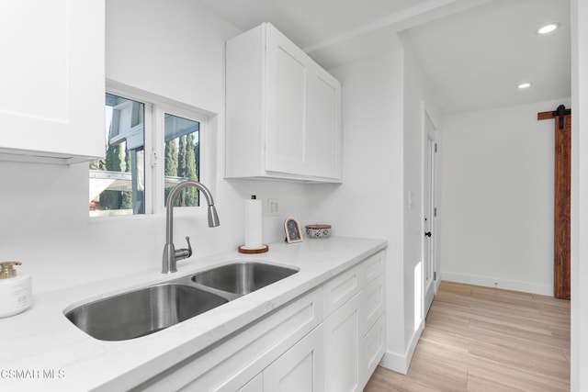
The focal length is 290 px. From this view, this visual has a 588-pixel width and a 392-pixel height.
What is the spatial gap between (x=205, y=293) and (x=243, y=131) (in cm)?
89

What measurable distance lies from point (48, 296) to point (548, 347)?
3.30 meters

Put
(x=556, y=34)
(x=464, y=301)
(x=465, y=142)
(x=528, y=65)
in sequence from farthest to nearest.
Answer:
(x=465, y=142)
(x=464, y=301)
(x=528, y=65)
(x=556, y=34)

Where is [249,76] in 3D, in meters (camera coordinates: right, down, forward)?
(-0.24, -0.65, 1.60)

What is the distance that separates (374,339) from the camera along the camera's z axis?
75.4 inches

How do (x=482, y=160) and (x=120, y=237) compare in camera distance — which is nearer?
(x=120, y=237)

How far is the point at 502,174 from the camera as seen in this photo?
3.75 metres

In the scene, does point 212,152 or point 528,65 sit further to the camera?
point 528,65

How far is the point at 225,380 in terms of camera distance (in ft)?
2.67

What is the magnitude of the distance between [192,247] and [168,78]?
0.84 metres

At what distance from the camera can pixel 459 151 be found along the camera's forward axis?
3.98m

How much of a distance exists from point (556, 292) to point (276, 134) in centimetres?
395

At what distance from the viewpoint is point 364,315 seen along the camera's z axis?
1.73 metres

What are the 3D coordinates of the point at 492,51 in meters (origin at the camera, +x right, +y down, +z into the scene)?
(1.57, -1.14, 2.32)

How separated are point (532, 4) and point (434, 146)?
1924mm

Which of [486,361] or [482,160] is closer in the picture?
[486,361]

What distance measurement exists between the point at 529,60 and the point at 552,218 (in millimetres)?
2082

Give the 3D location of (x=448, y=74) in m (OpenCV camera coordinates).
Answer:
(1.45, -1.14, 2.76)

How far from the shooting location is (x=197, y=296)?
1.14m

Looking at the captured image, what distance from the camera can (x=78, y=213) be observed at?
3.62ft

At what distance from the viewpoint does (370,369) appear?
6.05ft

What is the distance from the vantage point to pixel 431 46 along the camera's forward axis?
224 cm

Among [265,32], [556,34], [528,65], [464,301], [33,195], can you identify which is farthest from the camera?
[464,301]
